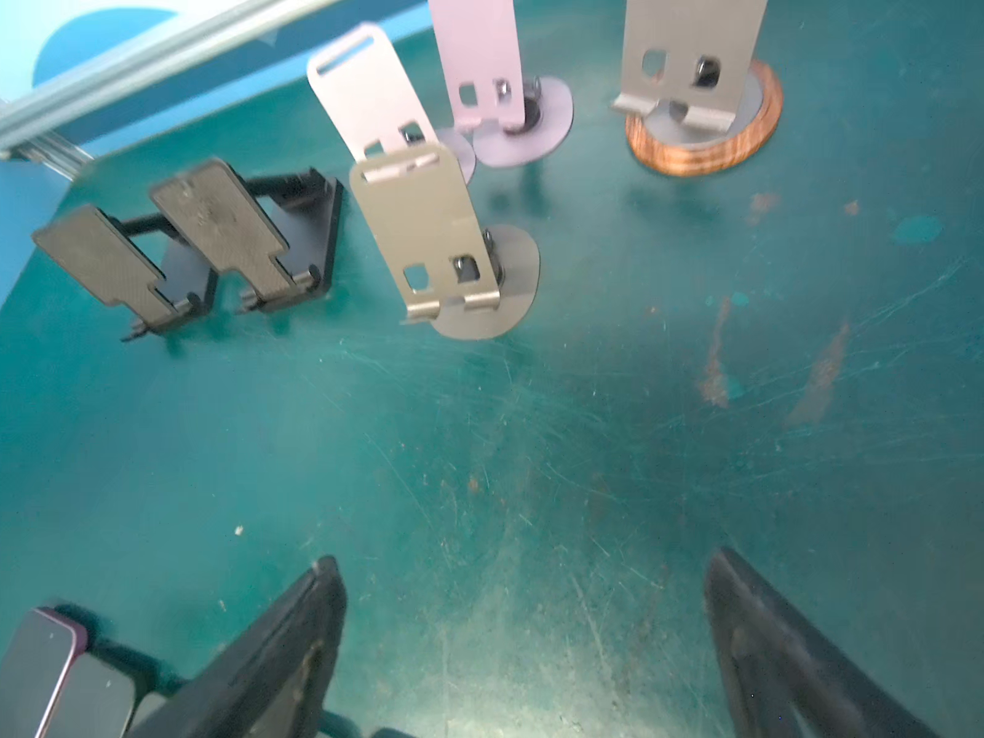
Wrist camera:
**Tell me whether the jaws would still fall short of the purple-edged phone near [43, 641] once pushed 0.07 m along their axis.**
yes

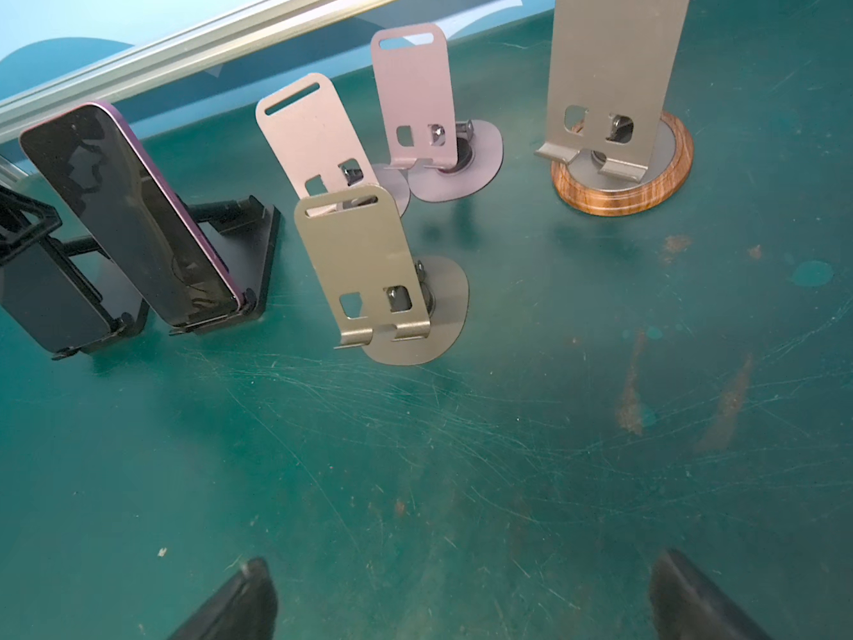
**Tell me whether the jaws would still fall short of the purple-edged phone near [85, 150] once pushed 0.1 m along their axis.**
yes

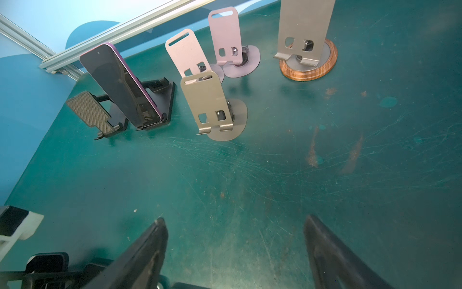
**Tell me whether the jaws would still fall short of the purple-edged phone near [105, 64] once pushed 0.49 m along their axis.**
no

